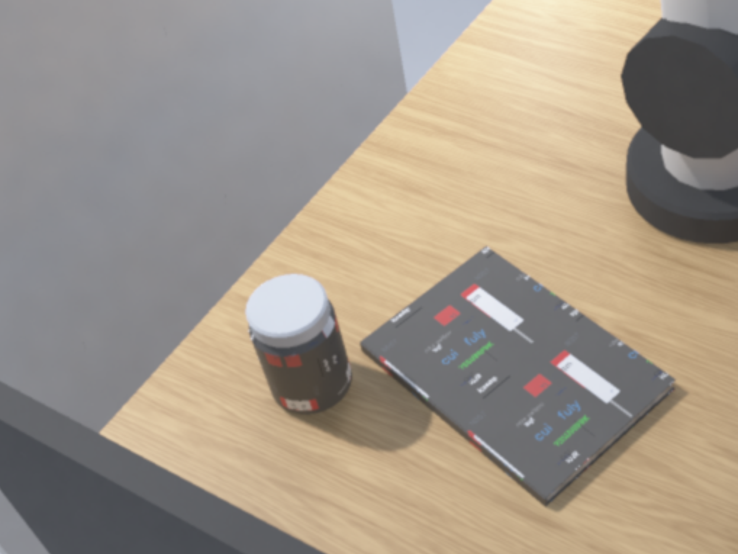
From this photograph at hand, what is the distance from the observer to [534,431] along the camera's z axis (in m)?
0.78

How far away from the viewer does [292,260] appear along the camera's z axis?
94.9 cm

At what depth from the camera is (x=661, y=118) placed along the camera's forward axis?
2.736ft

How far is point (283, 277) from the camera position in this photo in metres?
0.80

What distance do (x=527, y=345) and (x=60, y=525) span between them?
35.1 centimetres

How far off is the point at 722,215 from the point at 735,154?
4.8cm

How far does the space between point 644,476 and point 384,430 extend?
188 millimetres

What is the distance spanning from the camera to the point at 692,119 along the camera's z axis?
2.672ft

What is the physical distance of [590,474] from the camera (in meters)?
0.77

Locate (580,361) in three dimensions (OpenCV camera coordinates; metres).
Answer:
(0.155, 0.062, 0.818)

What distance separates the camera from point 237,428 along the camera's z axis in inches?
33.17

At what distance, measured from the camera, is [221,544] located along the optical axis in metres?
0.59

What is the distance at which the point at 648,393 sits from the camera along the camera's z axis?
789 millimetres

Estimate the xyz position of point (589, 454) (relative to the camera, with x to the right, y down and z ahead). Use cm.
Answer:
(15.1, 12.2, 76.4)

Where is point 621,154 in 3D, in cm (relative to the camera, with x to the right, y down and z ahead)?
(21.9, -10.7, 97.2)
